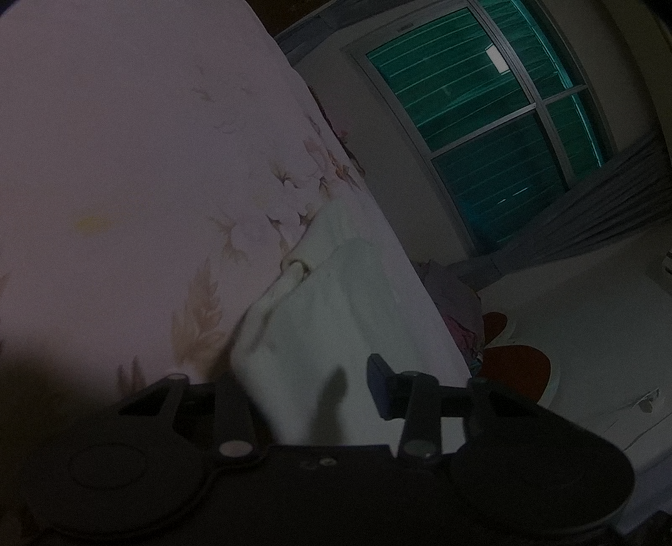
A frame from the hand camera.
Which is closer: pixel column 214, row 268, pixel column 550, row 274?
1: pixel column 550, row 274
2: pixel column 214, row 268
2: pixel column 214, row 268
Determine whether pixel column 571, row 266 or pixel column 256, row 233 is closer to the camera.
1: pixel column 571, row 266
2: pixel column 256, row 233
2: pixel column 256, row 233
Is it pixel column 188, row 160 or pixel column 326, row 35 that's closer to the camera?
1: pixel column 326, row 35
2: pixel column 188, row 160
2: pixel column 188, row 160
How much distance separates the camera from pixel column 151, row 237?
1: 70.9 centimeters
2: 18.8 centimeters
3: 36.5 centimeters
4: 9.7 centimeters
4: 9.7 centimeters
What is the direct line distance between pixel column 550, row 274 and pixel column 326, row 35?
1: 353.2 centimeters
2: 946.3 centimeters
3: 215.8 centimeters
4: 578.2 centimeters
3: 215.8 centimeters
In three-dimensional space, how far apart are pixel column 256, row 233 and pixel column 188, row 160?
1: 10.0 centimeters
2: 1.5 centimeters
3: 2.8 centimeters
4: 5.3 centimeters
4: 5.3 centimeters
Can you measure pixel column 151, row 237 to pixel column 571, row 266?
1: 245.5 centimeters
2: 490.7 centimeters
1: 245.5 centimeters
